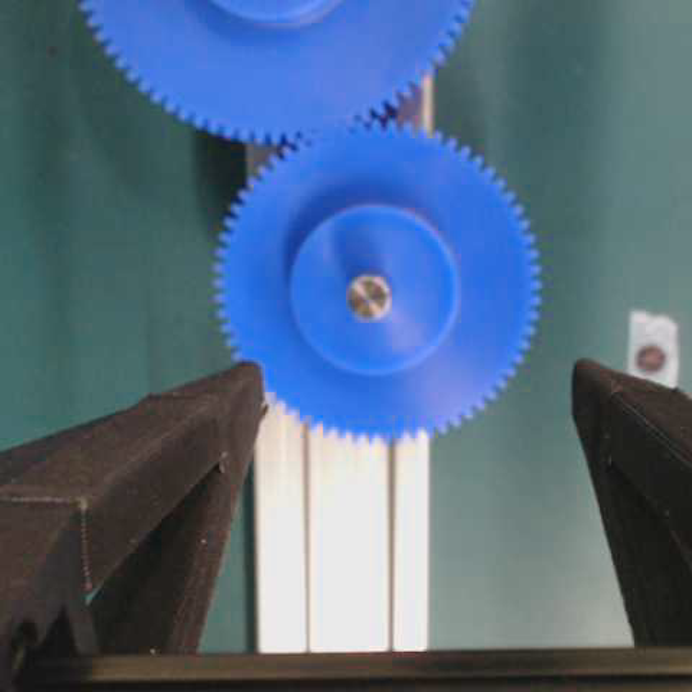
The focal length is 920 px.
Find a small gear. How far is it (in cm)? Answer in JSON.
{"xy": [378, 281], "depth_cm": 25.8}
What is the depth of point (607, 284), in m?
0.34
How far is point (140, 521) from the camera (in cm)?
11.6
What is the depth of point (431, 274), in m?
0.28
